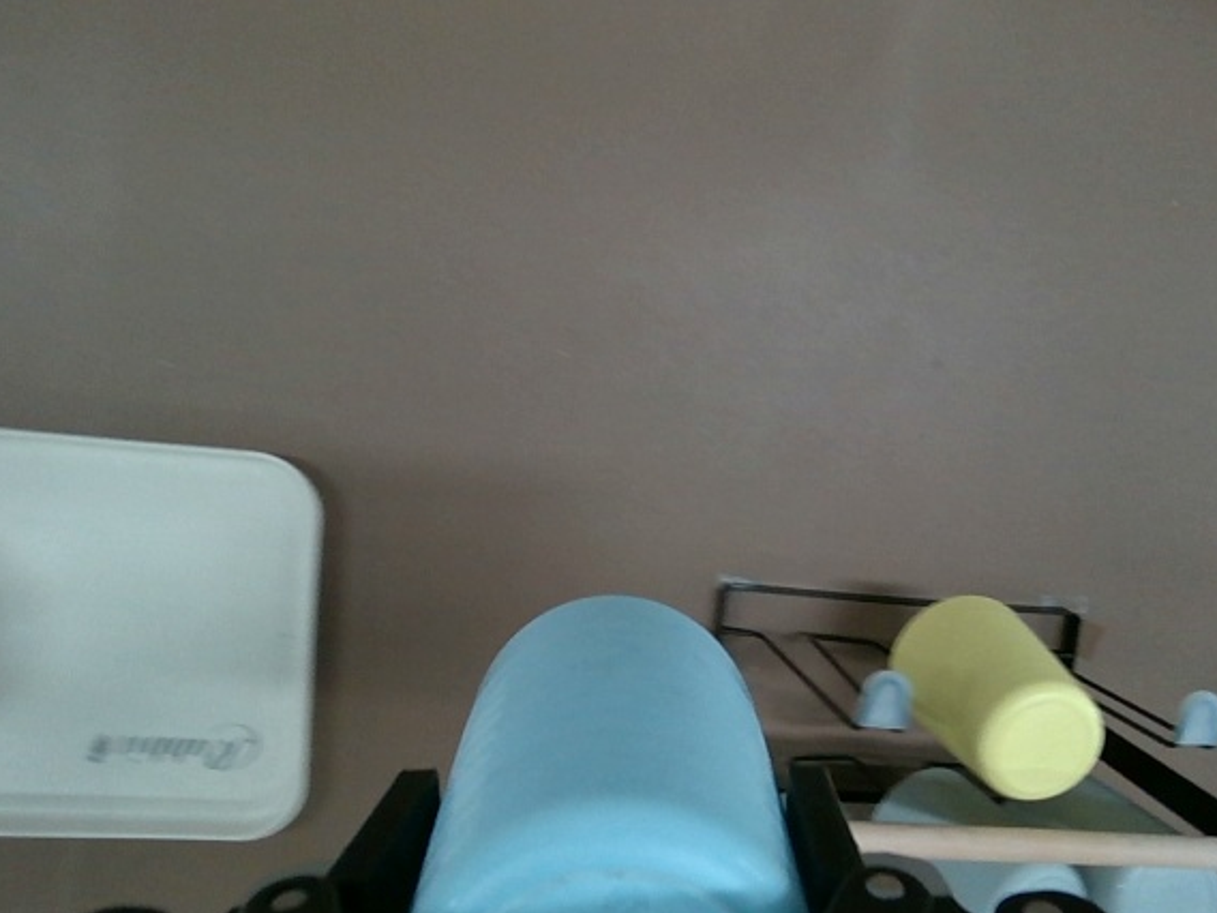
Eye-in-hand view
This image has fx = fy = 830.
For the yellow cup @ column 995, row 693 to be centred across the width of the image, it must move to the left.
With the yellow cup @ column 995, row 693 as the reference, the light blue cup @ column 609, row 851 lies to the left in the picture.
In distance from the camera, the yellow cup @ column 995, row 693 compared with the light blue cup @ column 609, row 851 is farther.
